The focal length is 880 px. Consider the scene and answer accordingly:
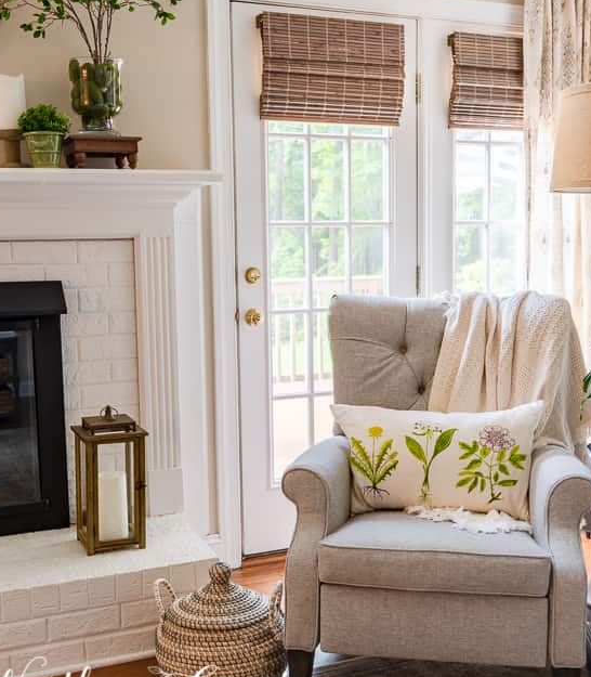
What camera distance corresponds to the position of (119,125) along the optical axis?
9.63ft

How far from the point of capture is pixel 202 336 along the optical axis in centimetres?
311

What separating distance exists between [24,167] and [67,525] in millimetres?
1140

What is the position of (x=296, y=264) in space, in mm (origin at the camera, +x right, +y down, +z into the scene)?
(2, -277, 3306)

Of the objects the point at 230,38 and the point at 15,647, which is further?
the point at 230,38

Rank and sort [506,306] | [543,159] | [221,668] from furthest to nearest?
[543,159] > [506,306] > [221,668]

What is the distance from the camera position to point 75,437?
2.80 m

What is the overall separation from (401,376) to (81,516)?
3.42 feet

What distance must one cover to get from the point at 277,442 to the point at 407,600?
4.23 ft

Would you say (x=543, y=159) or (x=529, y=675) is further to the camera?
(x=543, y=159)

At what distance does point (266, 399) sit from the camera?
10.8 ft

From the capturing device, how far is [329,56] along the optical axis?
124 inches

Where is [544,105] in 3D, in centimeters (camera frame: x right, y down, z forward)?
(99, -93, 344)

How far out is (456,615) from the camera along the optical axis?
2.13 meters

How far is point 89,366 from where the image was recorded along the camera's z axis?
2879mm

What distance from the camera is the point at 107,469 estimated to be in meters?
2.95

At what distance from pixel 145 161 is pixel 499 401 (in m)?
1.42

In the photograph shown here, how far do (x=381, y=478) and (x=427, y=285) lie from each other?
49.5 inches

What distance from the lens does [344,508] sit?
237cm

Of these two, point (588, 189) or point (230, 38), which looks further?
point (230, 38)

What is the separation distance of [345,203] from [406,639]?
172 centimetres

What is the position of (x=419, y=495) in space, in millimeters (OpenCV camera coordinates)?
(336, 424, 2393)

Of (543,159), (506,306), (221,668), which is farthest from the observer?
(543,159)
